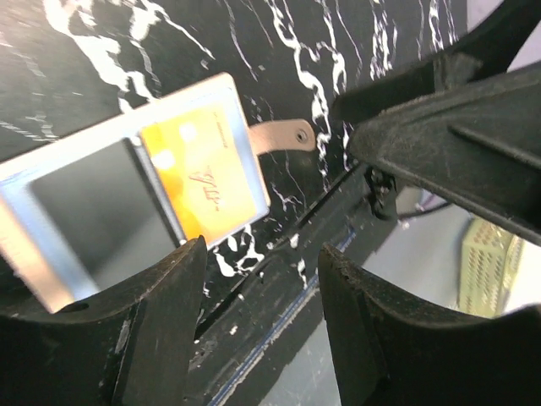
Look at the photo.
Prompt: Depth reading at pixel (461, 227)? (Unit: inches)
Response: It's 26.6 in away.

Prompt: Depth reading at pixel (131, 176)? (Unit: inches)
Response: It's 7.2 in away.

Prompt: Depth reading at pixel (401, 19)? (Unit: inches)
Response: It's 14.4 in away.

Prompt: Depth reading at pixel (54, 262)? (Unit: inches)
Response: It's 6.5 in away.

